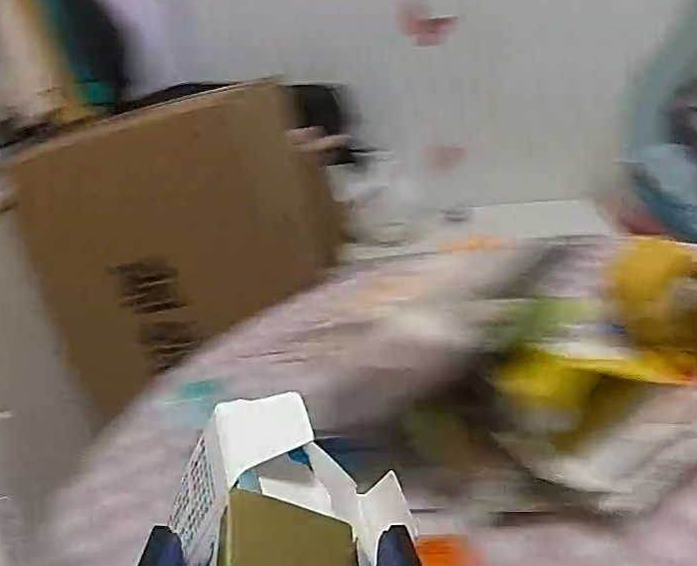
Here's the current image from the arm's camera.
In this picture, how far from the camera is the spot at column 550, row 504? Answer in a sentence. In camera coordinates, the spot at column 550, row 504 has a depth of 23 centimetres.
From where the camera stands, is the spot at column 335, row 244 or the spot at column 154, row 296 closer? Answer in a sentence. Out of the spot at column 335, row 244 and the spot at column 154, row 296, closest to the camera is the spot at column 154, row 296.
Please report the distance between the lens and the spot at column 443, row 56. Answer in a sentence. The photo places the spot at column 443, row 56 at a depth of 146 centimetres.
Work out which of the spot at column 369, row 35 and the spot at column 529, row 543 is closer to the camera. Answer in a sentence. Weighing the spot at column 369, row 35 against the spot at column 529, row 543 for camera distance, the nearer is the spot at column 529, row 543.
